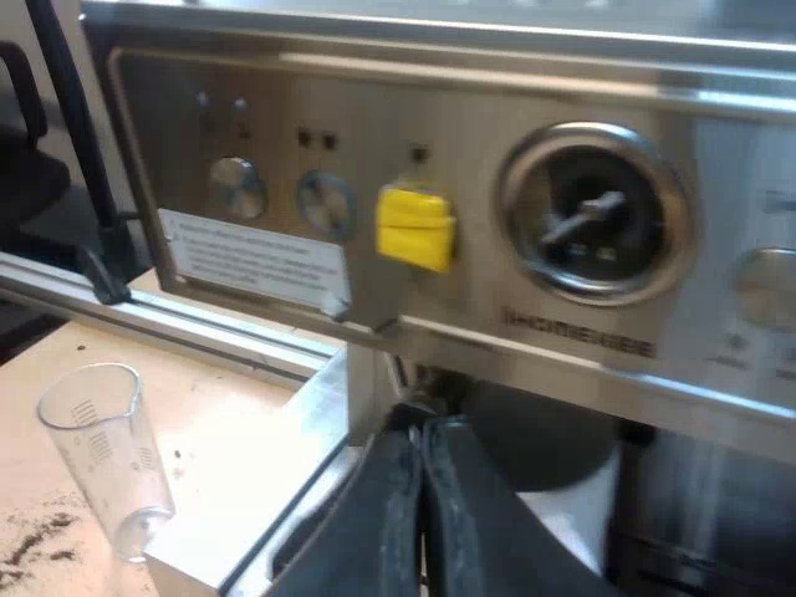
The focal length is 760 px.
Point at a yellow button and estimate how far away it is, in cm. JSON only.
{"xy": [416, 224], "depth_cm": 20.0}
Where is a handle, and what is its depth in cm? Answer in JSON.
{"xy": [13, 55], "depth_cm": 142.0}
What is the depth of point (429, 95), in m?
0.18
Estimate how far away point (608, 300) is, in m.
0.19
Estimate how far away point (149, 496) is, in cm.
43.9
